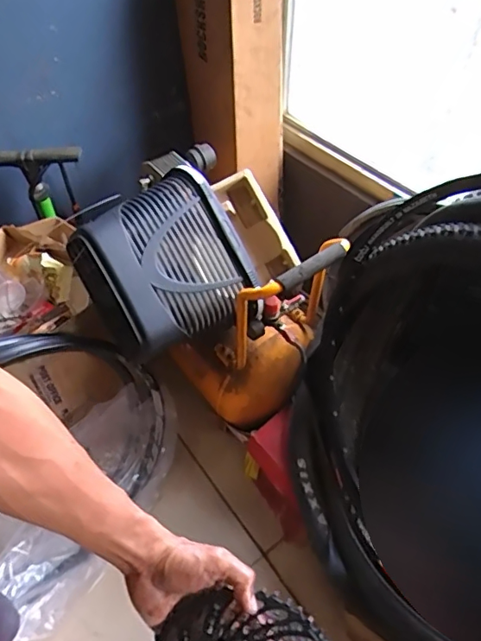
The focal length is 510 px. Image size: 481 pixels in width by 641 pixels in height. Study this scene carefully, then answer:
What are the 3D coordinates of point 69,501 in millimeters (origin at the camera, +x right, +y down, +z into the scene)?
(-147, 155, 456)

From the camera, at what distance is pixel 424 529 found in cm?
100.8

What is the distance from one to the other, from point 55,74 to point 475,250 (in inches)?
34.61

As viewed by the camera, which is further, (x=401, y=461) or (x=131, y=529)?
(x=401, y=461)

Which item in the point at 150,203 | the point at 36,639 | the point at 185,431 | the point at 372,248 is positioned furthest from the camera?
the point at 185,431

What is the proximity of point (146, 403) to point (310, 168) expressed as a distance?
0.684 m

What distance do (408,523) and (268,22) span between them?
104.4 cm

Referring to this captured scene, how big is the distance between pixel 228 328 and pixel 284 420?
0.811 feet

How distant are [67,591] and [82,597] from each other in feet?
0.124

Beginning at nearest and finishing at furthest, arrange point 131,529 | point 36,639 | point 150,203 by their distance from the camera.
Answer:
point 131,529 < point 150,203 < point 36,639

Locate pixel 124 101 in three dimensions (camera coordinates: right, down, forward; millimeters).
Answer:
(-261, -494, 1138)

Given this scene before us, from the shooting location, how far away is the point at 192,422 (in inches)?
53.87

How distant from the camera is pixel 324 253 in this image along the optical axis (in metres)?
0.868

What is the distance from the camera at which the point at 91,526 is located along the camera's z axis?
471mm

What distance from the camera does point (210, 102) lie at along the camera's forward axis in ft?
3.757

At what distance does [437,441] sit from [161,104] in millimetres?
1023

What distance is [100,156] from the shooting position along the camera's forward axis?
1.127m

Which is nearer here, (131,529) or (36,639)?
(131,529)

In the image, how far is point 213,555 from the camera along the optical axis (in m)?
0.498

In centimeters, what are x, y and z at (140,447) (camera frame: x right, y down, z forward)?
(-22.5, 28.5, 118.3)

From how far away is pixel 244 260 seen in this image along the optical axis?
0.935m

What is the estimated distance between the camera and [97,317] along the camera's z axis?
38.20 inches
